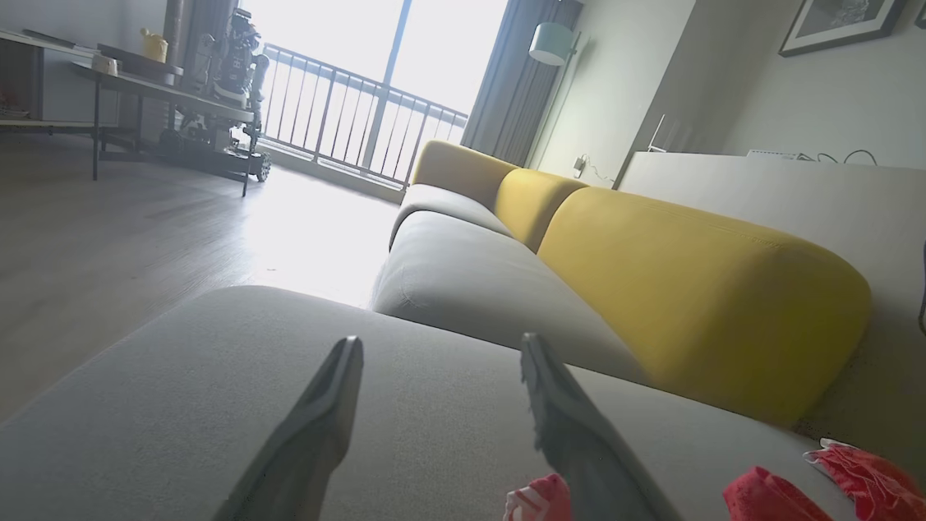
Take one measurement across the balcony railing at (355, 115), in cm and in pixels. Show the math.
Physical size ≈ 75.1 cm
Edges: (339, 162), (369, 79)
Size in pixels = √((369 − 339)² + (162 − 79)²) = 88 px
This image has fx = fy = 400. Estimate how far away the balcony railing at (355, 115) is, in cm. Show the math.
Depth = focal length × physical size / size in pixels = 400 × 75.1 / 88 = 341.4 cm
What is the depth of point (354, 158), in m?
3.596
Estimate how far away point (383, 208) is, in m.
3.021
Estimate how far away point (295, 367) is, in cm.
37.6
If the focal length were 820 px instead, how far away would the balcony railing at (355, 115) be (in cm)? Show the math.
Depth = focal length × physical size / size in pixels = 820 × 75.1 / 88 = 699.8 cm
